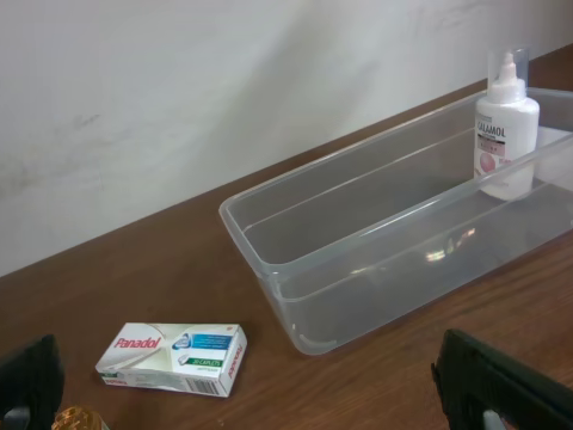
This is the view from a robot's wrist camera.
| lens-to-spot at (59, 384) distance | 90 mm |
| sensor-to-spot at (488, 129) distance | 377 mm |
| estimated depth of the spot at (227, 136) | 615 mm |
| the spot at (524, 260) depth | 331 mm |
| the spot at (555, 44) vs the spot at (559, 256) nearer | The spot at (559, 256) |
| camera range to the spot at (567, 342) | 264 mm |
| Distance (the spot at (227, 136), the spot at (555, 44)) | 647 mm |
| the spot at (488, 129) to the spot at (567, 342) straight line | 197 mm |
